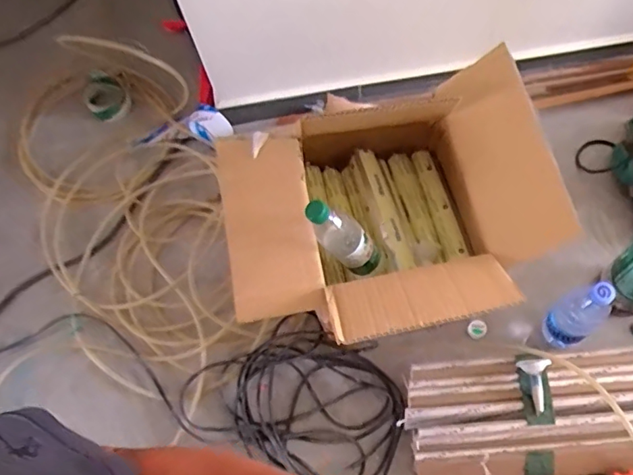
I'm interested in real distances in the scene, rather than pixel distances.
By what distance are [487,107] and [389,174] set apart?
0.25 meters

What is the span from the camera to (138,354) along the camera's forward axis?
97.1 cm

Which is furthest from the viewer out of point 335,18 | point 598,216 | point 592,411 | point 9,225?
point 9,225

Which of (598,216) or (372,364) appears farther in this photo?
(598,216)

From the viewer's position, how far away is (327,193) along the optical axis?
1.03 meters

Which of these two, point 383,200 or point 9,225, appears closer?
point 383,200

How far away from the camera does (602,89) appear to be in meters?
1.12

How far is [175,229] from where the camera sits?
3.602ft

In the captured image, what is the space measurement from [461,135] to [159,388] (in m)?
0.69

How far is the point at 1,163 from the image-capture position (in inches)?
46.85

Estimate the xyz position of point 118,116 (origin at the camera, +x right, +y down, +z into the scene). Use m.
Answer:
(-0.435, -0.266, 1.257)

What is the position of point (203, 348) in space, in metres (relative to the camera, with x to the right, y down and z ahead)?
(-0.196, 0.198, 0.943)

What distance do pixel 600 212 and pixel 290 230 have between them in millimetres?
741

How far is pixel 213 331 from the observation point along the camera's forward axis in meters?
0.98

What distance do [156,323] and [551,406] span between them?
703mm

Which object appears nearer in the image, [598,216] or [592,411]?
[592,411]

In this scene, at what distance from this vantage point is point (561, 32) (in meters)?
1.13

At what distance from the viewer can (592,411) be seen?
755 millimetres

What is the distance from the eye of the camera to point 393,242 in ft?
3.01

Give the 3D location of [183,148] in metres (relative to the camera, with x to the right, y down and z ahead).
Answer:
(-0.279, -0.186, 1.181)

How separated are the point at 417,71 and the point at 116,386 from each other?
2.834 ft

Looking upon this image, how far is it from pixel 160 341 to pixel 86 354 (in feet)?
0.46

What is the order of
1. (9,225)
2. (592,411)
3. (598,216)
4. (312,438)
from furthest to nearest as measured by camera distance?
(9,225), (598,216), (312,438), (592,411)
